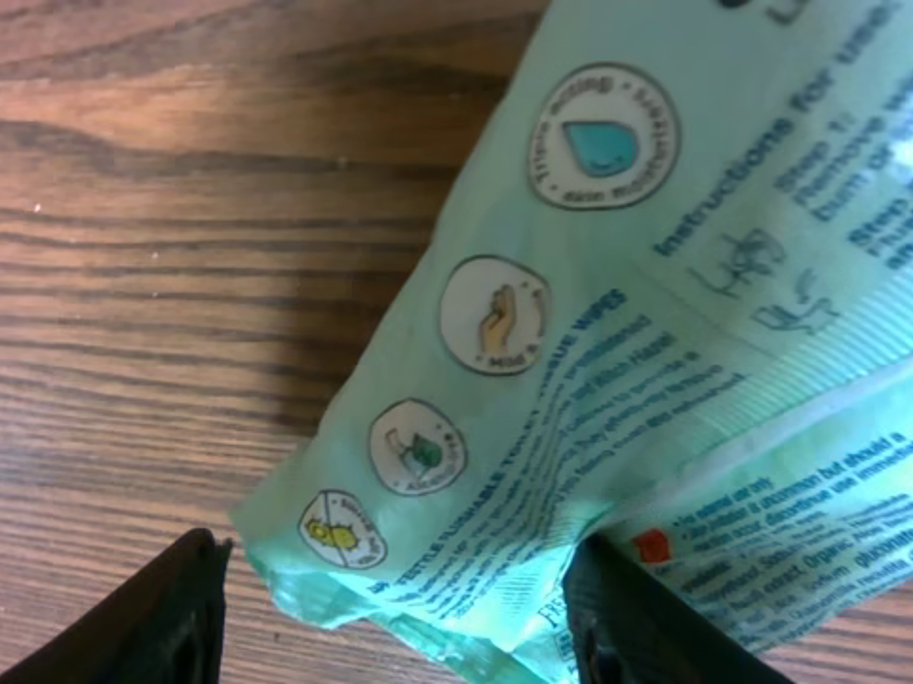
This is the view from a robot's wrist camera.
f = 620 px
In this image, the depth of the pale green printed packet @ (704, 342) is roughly 6.8 cm.
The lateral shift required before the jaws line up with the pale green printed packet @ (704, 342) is 3.3 cm to the right.
